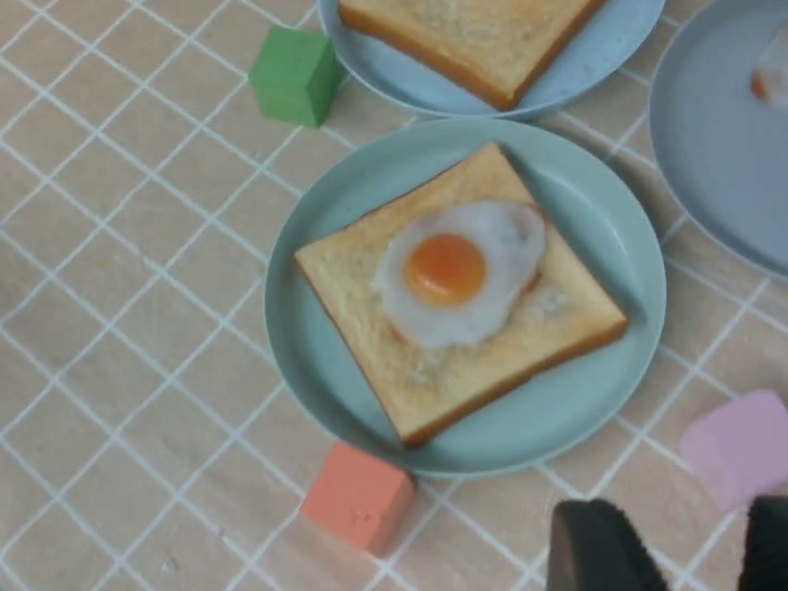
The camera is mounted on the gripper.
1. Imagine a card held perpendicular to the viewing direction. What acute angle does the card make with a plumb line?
64°
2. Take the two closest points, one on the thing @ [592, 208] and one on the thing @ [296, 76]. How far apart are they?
3.3 centimeters
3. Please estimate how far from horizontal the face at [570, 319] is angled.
2°
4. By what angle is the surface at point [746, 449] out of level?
1°
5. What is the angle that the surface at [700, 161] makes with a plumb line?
84°
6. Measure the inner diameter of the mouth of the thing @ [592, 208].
17.7 centimeters
